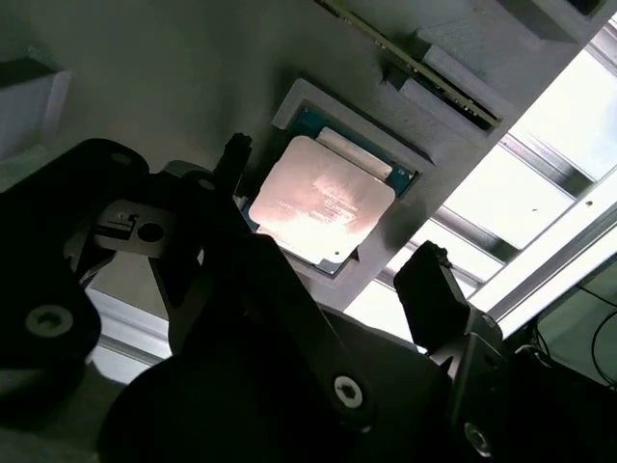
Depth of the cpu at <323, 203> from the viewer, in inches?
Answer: 5.4 inches
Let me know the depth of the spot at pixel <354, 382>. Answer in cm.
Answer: 6.6 centimetres
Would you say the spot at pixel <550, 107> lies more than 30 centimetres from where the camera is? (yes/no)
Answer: no
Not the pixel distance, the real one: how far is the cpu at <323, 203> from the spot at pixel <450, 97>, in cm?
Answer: 5.3 centimetres
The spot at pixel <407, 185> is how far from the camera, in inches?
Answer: 5.4 inches
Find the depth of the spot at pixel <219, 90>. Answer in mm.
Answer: 132 millimetres
